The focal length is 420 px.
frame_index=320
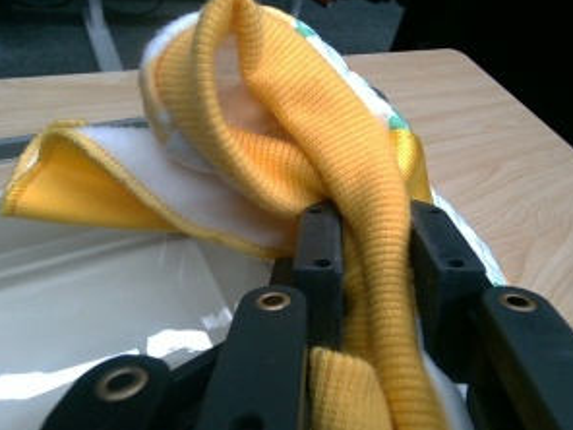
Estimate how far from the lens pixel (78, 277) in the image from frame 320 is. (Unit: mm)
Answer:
275 mm.
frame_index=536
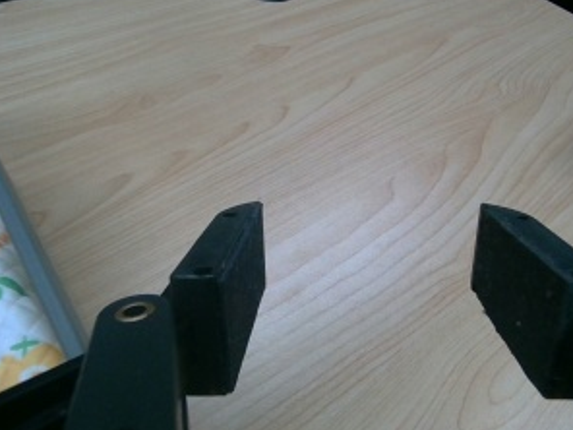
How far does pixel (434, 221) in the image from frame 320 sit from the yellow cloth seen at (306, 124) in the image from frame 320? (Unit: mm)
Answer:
37 mm.
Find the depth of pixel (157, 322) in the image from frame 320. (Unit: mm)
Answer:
268 mm.
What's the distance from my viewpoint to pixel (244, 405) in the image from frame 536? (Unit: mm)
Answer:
190 mm.
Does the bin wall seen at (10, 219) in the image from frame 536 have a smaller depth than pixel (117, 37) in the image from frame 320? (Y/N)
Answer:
Y.
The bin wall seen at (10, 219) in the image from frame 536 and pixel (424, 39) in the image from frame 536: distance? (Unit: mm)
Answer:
347 mm.
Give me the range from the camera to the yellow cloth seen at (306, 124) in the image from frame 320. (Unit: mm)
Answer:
98 mm.
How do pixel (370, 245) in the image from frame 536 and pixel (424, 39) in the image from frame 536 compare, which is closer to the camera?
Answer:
Pixel (370, 245) in the image from frame 536.
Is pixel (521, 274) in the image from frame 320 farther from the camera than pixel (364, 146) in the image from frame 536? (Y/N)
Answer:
Y.
